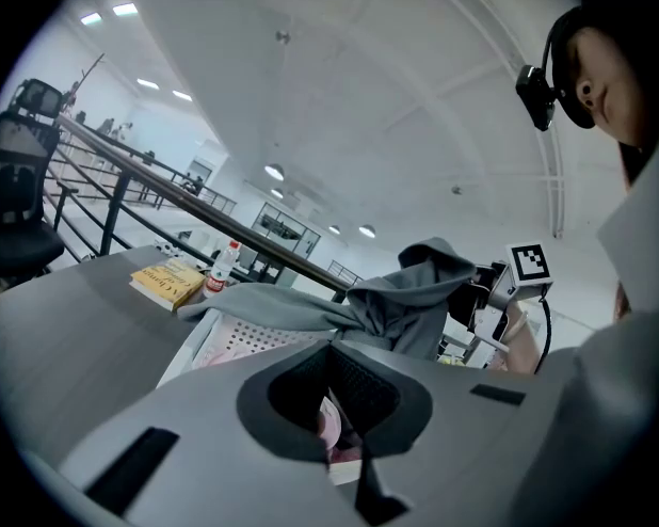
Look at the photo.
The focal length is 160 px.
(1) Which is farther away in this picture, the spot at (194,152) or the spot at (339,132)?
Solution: spot at (194,152)
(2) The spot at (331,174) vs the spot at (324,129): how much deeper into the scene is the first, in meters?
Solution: 1.49
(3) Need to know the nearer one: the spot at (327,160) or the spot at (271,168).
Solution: spot at (271,168)
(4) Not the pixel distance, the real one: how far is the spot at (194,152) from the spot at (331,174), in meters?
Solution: 4.32
